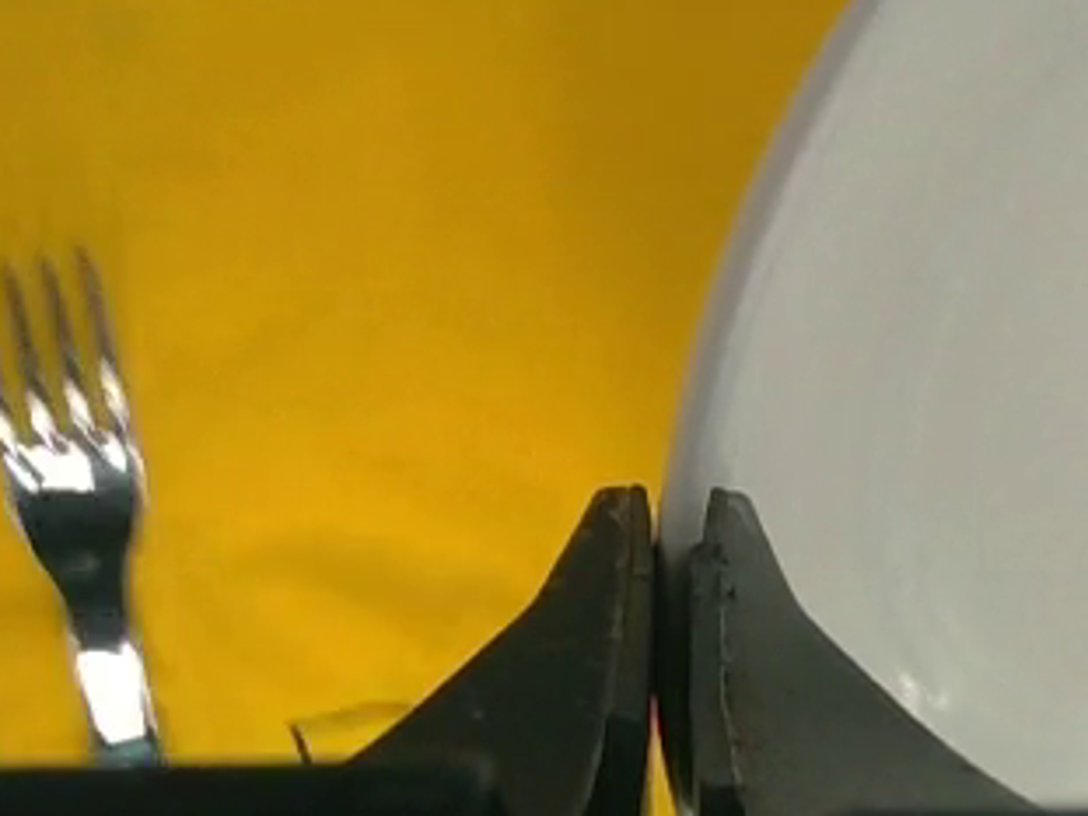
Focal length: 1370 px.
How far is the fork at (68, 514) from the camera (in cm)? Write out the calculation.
True size ≈ 2.4 cm
Endpoints: (20, 526), (146, 497)
Apparent size = sqrt((146 - 20)^2 + (526 - 497)^2) = 129 px
Distance = focal length * true size / apparent size = 1370 * 2.4 / 129 = 25.5 cm
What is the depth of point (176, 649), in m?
0.279
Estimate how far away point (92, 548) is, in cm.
26.8
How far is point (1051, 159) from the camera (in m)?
0.164
